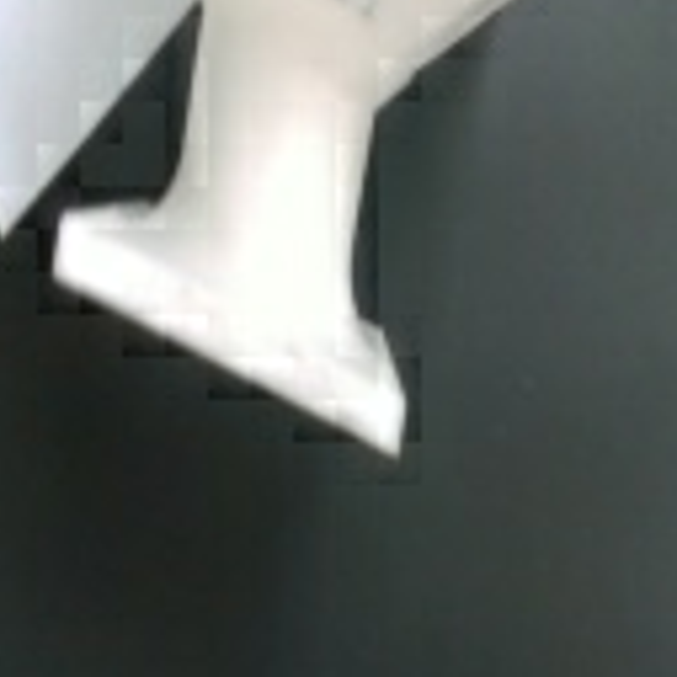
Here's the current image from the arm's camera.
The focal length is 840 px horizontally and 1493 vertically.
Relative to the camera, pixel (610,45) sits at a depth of 20 cm.
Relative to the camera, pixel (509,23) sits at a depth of 20 cm.
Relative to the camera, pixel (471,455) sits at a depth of 19 cm.
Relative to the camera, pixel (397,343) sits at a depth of 19 cm.
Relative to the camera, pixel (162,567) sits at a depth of 18 cm.
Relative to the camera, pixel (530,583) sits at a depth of 19 cm.
